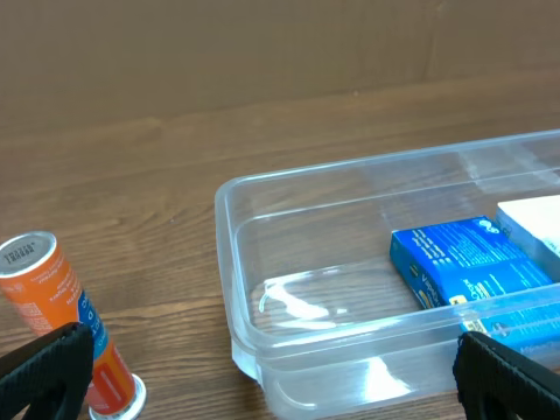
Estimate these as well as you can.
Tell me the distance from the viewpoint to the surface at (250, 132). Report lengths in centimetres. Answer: 52.6cm
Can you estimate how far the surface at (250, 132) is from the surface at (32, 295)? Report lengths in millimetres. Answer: 402mm
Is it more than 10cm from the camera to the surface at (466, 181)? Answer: yes
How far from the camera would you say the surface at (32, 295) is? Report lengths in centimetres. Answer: 15.6cm
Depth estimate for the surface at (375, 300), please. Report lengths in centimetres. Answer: 29.2cm
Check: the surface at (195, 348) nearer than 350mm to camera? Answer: yes
